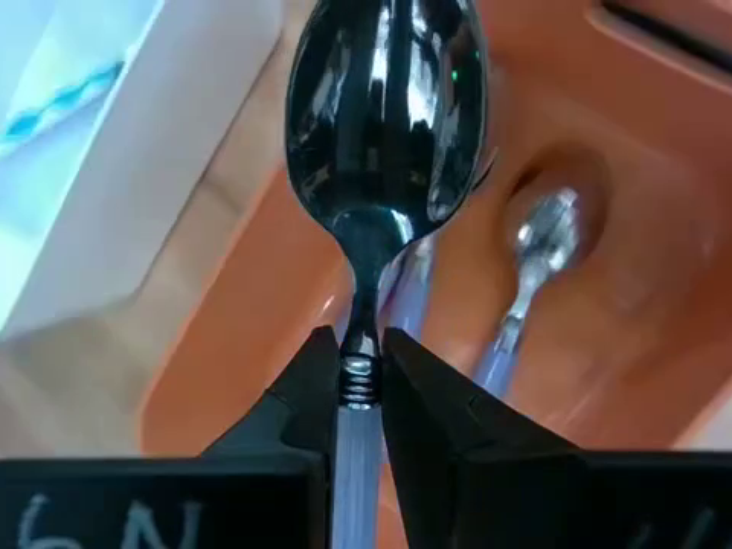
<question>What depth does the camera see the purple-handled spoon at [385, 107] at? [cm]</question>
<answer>9.1 centimetres.</answer>
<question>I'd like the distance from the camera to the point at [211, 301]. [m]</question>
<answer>0.147 metres.</answer>
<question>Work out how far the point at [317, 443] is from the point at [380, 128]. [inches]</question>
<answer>2.3 inches.</answer>
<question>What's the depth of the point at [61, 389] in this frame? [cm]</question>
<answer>26.1 centimetres.</answer>
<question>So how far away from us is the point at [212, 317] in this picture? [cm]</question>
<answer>15.3 centimetres.</answer>
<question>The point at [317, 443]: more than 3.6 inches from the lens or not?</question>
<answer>No.</answer>
